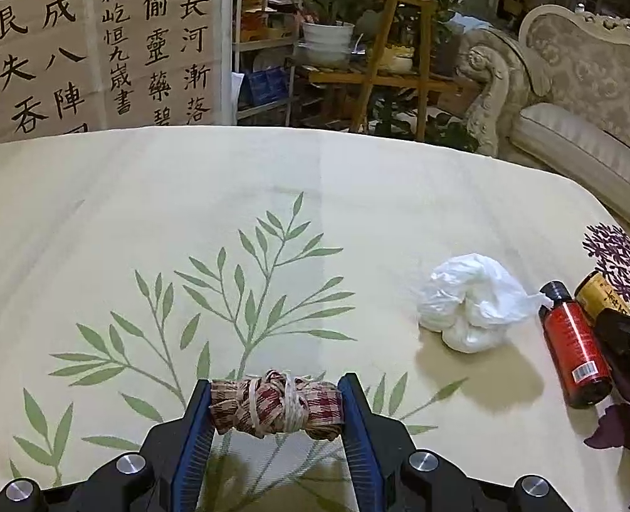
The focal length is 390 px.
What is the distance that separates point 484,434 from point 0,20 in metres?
0.849

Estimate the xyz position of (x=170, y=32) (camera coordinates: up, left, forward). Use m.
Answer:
(0.509, 0.305, 0.713)

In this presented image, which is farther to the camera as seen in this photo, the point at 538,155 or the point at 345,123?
the point at 538,155

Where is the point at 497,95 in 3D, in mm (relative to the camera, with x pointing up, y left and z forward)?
(652, -740, 1329)

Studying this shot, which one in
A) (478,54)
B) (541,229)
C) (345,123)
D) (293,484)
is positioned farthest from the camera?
(478,54)

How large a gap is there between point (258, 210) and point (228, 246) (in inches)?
1.49

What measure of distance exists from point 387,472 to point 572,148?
1.540 metres

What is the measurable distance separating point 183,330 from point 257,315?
0.033m

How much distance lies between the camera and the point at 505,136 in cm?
138.9

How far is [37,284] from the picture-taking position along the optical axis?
0.533ft

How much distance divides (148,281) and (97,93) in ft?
2.320

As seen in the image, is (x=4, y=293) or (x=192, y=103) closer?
(x=4, y=293)

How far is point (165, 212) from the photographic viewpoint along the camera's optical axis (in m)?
0.218

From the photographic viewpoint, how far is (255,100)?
1270mm

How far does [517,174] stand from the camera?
0.329 metres

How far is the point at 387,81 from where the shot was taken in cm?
107.0

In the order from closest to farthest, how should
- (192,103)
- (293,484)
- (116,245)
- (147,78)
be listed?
(293,484) → (116,245) → (147,78) → (192,103)

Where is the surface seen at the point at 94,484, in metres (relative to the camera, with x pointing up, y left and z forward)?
(-0.044, 0.043, 0.056)

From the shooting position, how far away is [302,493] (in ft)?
0.364

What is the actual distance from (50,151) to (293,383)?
0.315 m

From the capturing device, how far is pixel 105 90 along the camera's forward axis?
67.3 cm

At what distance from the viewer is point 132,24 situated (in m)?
0.635

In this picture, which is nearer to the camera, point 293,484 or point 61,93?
point 293,484
